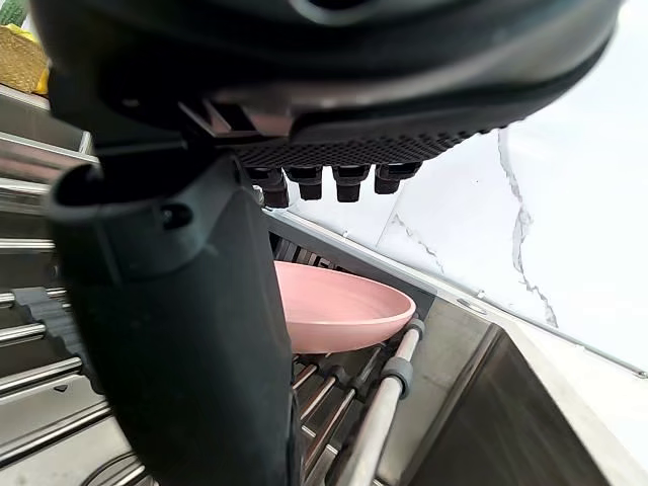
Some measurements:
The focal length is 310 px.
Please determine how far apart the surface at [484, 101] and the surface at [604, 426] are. 155 mm
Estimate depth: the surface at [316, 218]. 513 mm
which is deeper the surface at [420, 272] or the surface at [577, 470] The surface at [420, 272]
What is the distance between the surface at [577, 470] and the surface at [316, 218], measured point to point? 443 mm
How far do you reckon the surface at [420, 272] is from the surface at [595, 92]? 314 mm
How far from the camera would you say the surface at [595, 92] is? 378 mm
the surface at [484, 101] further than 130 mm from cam No
